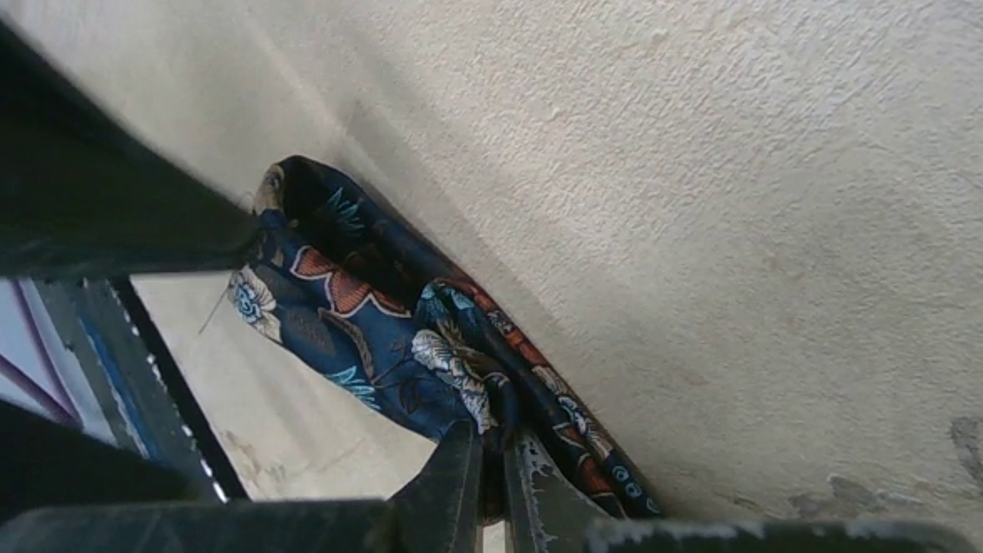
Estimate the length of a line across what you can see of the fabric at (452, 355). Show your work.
True size ≈ 3.2 cm
Edges: (398, 423), (496, 302)
Size in the image = √((496 - 398)² + (423 - 302)²) = 156 px
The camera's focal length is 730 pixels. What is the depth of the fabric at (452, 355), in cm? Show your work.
Depth = focal length × true size / size in the image = 730 × 3.2 / 156 = 15.0 cm
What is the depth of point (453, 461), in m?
0.112
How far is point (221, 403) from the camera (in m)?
0.297
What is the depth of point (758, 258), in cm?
10.7
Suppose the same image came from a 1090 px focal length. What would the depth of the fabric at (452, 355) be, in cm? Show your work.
Depth = focal length × true size / size in the image = 1090 × 3.2 / 156 = 22.4 cm
